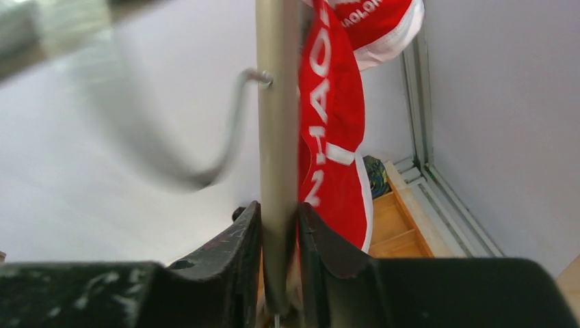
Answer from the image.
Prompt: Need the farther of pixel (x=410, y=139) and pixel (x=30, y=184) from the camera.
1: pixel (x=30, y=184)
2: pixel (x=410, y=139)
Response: 2: pixel (x=410, y=139)

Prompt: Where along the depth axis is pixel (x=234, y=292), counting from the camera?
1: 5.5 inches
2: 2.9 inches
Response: 2: 2.9 inches

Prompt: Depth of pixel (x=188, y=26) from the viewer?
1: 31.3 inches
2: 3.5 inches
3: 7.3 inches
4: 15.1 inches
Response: 4: 15.1 inches

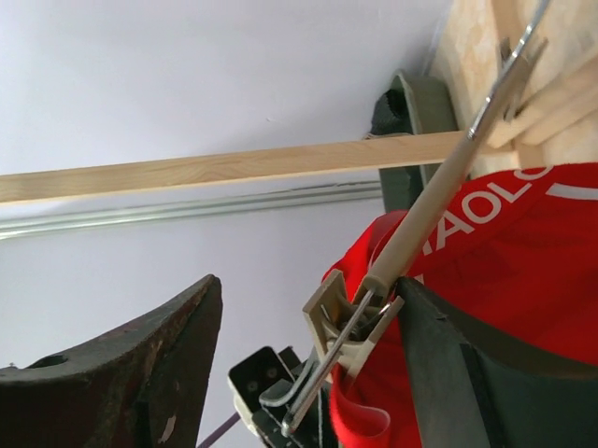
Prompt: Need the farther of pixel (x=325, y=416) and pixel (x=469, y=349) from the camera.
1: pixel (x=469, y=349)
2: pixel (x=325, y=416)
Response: 2: pixel (x=325, y=416)

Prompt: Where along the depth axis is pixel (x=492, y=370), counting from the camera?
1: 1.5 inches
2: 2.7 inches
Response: 2: 2.7 inches

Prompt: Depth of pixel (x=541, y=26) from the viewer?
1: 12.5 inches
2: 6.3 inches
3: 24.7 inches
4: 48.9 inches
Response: 1: 12.5 inches

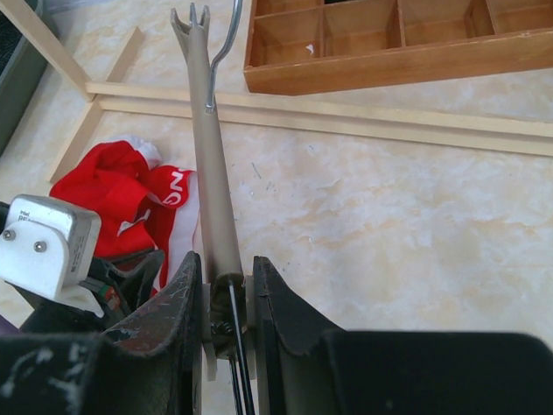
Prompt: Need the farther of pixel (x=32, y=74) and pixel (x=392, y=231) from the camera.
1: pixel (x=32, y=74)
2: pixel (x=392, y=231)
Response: 1: pixel (x=32, y=74)

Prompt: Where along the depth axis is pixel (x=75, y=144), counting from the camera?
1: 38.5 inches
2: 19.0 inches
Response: 2: 19.0 inches

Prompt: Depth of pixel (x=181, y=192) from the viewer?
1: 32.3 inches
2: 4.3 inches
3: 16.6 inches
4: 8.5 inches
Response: 3: 16.6 inches

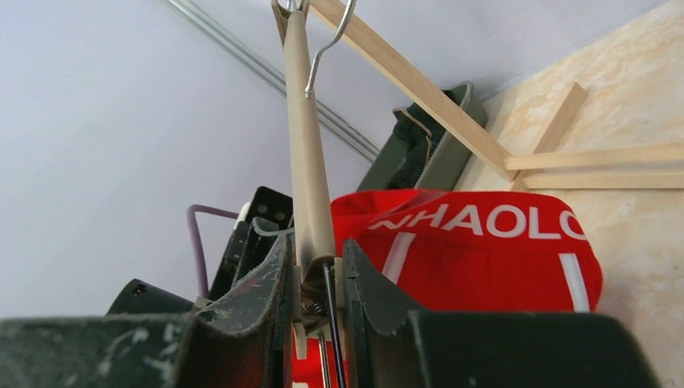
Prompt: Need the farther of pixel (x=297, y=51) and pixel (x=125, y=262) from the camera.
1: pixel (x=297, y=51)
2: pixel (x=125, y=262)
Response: 2: pixel (x=125, y=262)

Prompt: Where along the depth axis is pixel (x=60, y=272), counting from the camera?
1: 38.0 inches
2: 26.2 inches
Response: 2: 26.2 inches

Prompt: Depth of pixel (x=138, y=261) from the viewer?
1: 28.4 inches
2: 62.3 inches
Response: 1: 28.4 inches

